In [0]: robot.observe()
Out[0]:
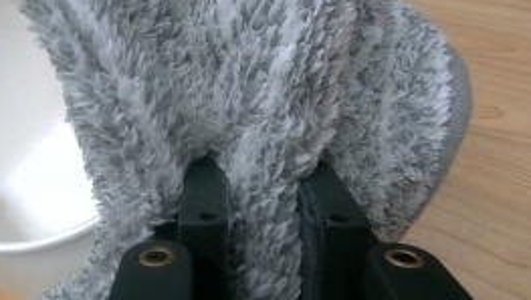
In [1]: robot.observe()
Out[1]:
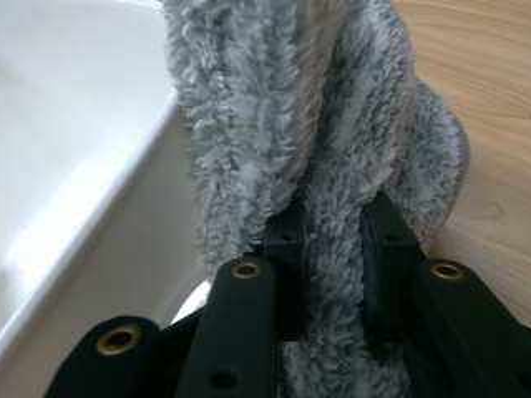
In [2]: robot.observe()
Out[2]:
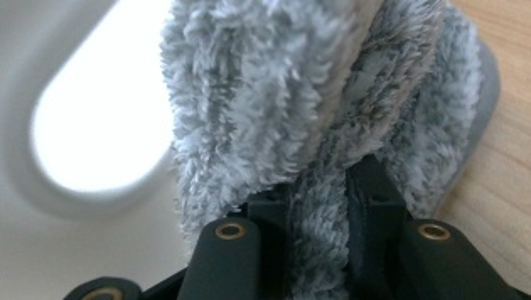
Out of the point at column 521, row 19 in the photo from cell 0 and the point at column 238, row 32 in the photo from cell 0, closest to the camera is the point at column 238, row 32 in the photo from cell 0.
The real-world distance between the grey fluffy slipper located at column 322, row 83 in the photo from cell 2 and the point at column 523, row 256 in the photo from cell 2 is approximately 9.9 cm.
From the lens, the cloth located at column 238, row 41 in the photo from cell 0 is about 9.4 cm away.
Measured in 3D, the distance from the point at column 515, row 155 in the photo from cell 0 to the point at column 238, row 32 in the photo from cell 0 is 22.6 cm.
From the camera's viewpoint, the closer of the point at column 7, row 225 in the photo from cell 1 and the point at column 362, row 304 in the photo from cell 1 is the point at column 362, row 304 in the photo from cell 1.
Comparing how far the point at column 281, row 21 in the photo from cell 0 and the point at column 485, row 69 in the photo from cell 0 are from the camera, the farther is the point at column 485, row 69 in the photo from cell 0.
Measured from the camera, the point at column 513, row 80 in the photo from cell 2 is 14.7 cm away.
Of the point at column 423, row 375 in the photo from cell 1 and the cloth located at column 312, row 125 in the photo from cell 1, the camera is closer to the point at column 423, row 375 in the photo from cell 1.
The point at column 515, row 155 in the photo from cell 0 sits 26.5 cm from the camera.
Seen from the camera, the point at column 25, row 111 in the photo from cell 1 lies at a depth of 27.0 cm.
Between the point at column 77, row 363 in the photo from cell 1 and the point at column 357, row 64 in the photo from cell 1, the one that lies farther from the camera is the point at column 357, row 64 in the photo from cell 1.
